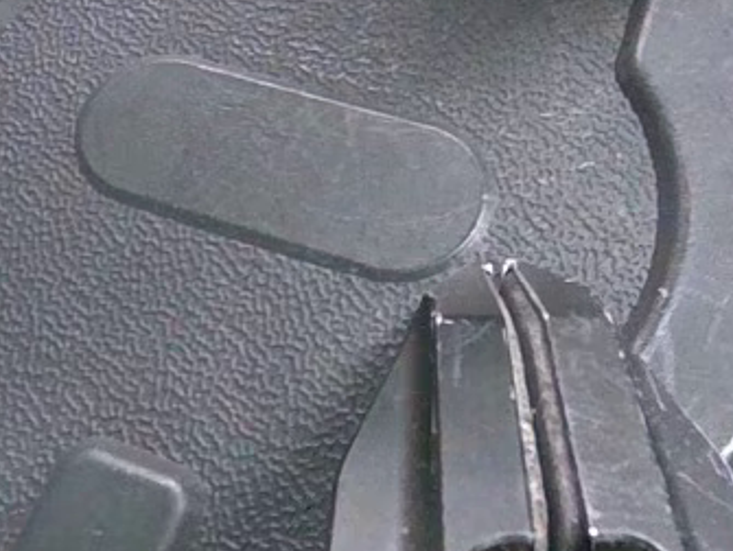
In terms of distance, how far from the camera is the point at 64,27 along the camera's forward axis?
0.16 m

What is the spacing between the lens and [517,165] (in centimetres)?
13.2

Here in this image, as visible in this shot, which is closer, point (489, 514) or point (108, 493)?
point (489, 514)

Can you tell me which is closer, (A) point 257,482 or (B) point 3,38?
(A) point 257,482

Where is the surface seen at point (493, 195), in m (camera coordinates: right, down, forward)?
(0.019, -0.012, 0.130)

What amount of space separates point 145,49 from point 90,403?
66mm

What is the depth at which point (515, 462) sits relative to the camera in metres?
0.07

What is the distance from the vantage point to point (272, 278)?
0.406ft

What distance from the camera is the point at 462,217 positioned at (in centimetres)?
12.8

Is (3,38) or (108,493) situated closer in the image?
(108,493)

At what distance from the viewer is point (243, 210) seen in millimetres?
130

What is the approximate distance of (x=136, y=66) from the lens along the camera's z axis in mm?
150

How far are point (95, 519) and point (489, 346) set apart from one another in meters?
0.05

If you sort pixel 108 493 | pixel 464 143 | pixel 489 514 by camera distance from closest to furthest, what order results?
1. pixel 489 514
2. pixel 108 493
3. pixel 464 143

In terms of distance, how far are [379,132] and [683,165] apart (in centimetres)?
4.7

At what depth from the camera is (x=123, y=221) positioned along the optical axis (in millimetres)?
135

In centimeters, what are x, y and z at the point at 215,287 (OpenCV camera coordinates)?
(-2.1, 0.2, 12.5)

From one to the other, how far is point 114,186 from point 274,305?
0.04 metres

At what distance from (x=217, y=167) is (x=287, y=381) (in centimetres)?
3.8

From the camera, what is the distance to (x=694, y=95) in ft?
0.44

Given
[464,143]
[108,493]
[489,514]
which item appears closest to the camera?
[489,514]

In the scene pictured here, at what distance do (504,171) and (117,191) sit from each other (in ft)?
0.20

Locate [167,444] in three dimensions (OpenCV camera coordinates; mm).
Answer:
(-24, 21, 109)
